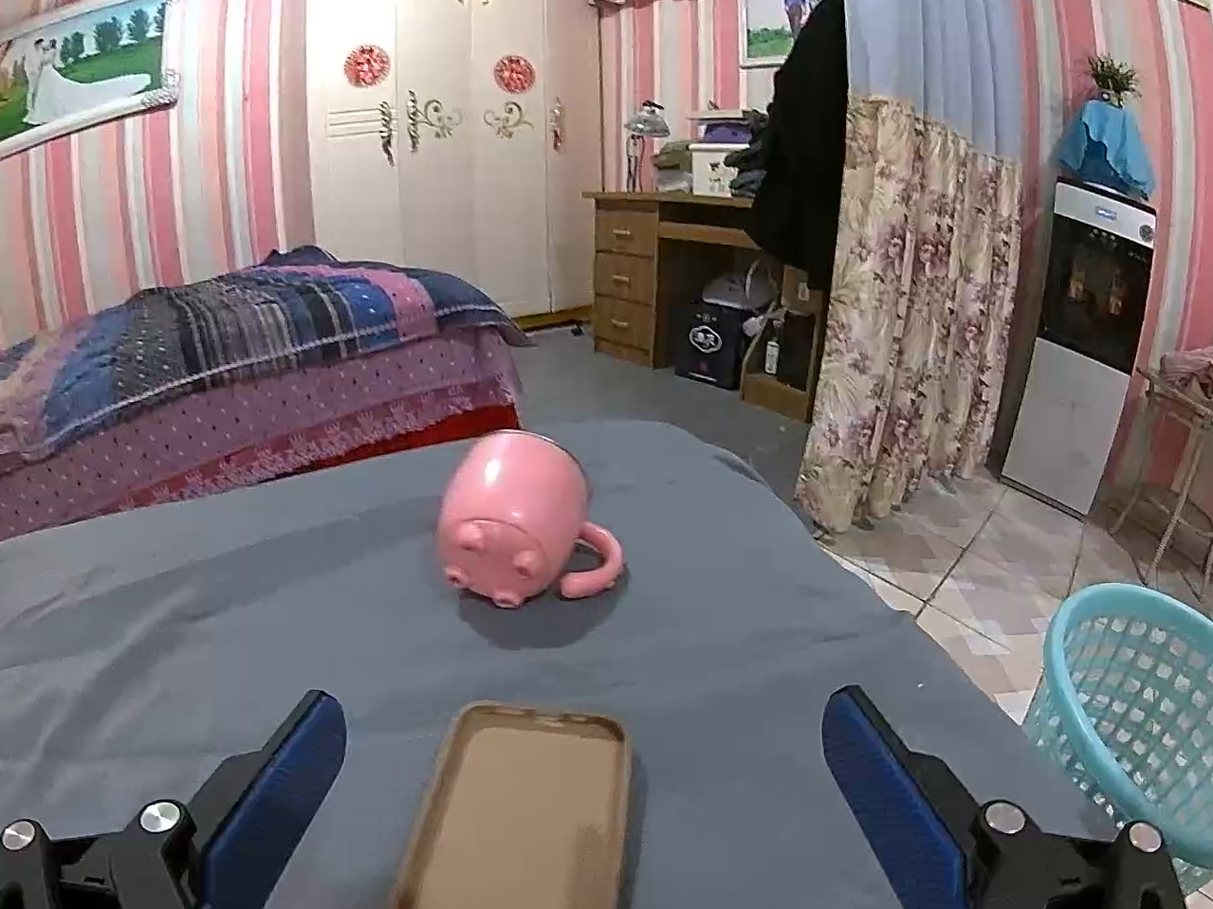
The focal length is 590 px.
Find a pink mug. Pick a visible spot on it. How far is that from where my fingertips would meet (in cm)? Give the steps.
Where the fingertips would meet: pixel (579, 684), depth: about 13.1 cm
Pink mug: pixel (514, 521), depth: about 28.5 cm
Ahead = object depth - fingertip depth = 28.5 - 13.1 = 15.4 cm
Right of the fingertips: about -3.2 cm
Down from the fingertips: about -4.0 cm
Straight-line distance = sqrt(ahead^2 + right^2 + down^2) = sqrt(15.4^2 + (-3.2)^2 + (-4.0)^2) = 16.2 cm
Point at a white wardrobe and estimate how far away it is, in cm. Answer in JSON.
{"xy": [450, 63], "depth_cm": 200.5}
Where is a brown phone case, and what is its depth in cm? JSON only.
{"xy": [509, 881], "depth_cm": 18.0}
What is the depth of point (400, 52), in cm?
184.6
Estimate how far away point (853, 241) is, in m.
0.92
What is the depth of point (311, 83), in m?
1.70
